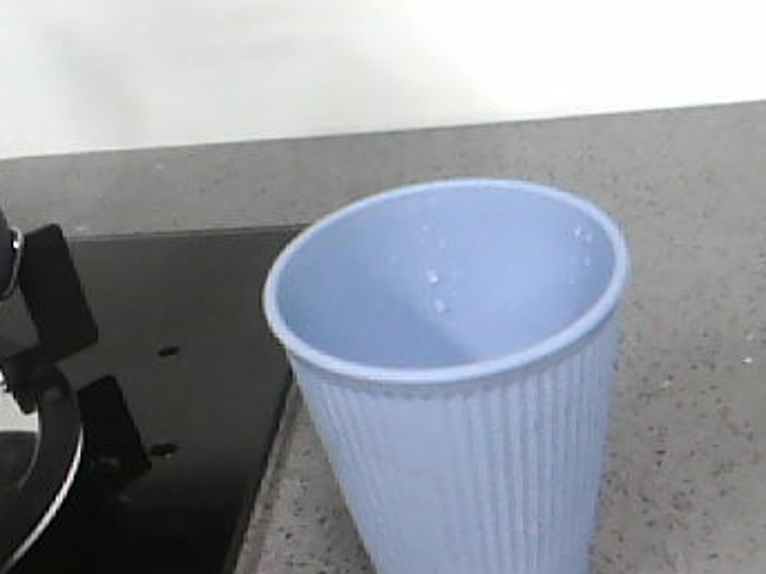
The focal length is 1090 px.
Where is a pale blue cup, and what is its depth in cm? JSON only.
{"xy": [441, 311], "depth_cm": 29.6}
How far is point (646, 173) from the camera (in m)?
0.491
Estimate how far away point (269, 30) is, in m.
0.540
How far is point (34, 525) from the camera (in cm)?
34.1
